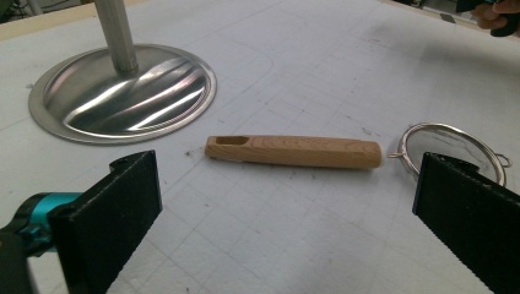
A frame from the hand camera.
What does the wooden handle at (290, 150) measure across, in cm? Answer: 1.9 cm
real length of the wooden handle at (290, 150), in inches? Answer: 4.7 in
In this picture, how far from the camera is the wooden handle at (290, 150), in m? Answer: 0.177 m
